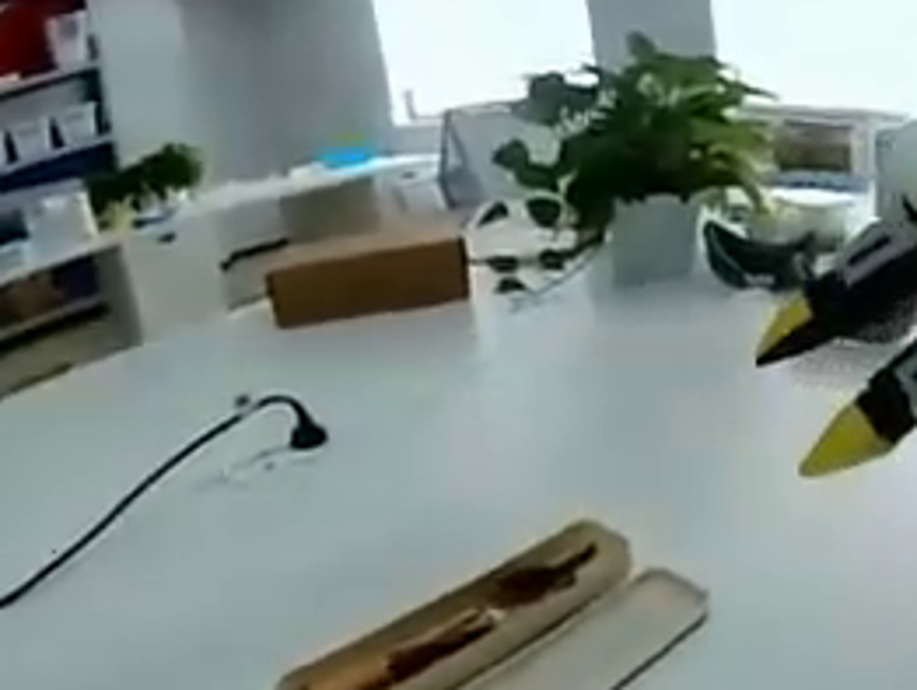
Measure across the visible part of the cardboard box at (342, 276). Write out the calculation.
Actual size ≈ 29.6 cm
Endpoints: (267, 288), (464, 258)
Size in pixels = √((464 - 267)² + (288 - 258)²) = 199 px
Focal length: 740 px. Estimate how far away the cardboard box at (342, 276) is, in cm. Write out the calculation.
Depth = focal length × actual size / size in pixels = 740 × 29.6 / 199 = 110.1 cm
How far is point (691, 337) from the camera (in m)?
0.83
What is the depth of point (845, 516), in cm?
47.8
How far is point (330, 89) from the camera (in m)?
4.91
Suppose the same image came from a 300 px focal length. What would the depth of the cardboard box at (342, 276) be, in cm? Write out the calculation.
Depth = focal length × actual size / size in pixels = 300 × 29.6 / 199 = 44.6 cm
